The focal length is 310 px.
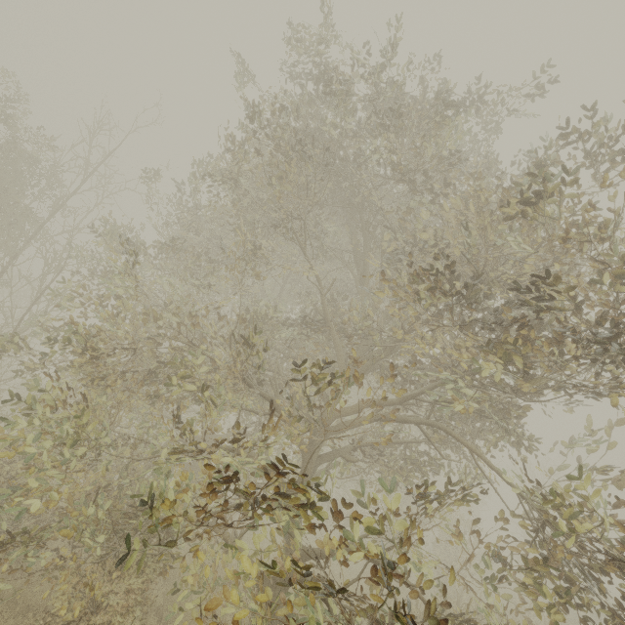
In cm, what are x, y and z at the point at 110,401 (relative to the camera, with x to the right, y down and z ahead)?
(-375, 166, 581)

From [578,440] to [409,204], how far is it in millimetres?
5677

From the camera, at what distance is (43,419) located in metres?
4.94

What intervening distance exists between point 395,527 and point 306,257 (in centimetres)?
596

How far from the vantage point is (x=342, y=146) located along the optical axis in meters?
7.90

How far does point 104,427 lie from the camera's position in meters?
5.10

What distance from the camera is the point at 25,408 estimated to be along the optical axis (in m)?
4.54

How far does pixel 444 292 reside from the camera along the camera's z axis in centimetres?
446

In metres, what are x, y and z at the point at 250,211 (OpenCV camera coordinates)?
(-1.70, -2.77, 8.58)

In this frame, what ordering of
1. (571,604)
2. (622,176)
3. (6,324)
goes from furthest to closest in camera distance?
(6,324) > (571,604) > (622,176)

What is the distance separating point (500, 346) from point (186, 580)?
6.12 meters

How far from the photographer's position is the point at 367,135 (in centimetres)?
792

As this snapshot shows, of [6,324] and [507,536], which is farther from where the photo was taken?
[6,324]

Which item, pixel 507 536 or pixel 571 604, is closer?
pixel 571 604

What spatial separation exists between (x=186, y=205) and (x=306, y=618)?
1151cm

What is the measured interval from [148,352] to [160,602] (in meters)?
6.27

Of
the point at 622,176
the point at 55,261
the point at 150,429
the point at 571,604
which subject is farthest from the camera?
the point at 55,261

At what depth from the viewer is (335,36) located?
6.88 meters

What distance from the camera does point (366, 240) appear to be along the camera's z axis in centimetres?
866

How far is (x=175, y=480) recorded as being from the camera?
3.77 meters

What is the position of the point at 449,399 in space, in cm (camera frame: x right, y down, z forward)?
(297, 189, 676)

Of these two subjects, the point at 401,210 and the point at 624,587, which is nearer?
the point at 624,587

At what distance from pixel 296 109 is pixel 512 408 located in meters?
6.56
